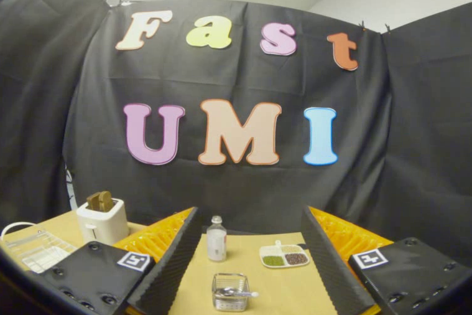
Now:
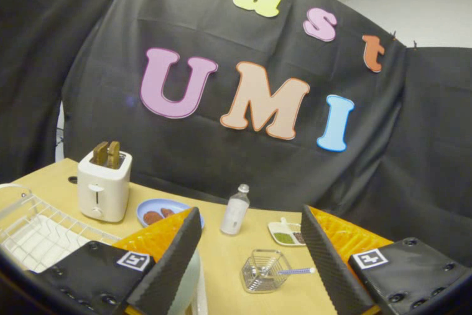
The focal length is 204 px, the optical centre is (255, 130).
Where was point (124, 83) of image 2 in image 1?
[111, 140]
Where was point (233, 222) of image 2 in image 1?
[214, 250]
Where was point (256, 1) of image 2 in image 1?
[208, 35]
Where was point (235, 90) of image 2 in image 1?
[205, 129]
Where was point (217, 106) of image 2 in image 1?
[194, 146]
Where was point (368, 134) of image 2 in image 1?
[360, 136]
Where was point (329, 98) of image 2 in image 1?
[307, 112]
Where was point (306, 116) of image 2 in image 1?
[287, 136]
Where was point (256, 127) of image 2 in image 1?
[235, 159]
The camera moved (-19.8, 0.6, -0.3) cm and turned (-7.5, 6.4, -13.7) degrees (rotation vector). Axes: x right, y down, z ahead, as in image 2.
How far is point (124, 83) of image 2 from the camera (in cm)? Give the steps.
Match in image 1: (111, 140)
Lens distortion: too large to triangulate
Depth ≈ 72.5 cm
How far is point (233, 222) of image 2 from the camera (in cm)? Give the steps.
Match in image 1: (214, 250)
Lens distortion: too large to triangulate
Depth ≈ 52.9 cm
